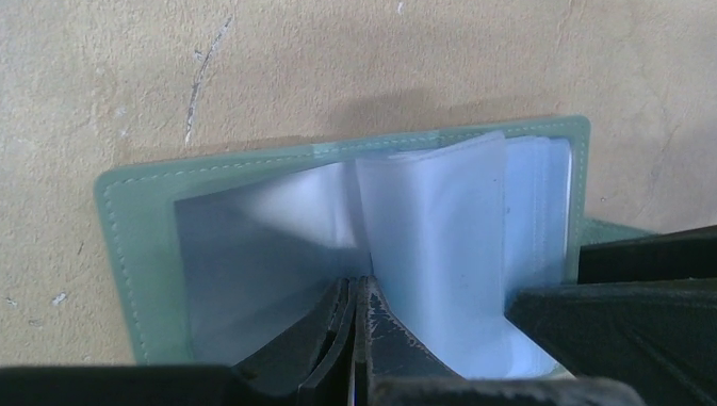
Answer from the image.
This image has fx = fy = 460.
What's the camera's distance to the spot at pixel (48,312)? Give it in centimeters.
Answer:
12.2 centimetres
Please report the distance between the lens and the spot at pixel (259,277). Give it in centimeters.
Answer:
14.2 centimetres
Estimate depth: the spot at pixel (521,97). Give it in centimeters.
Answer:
17.1 centimetres
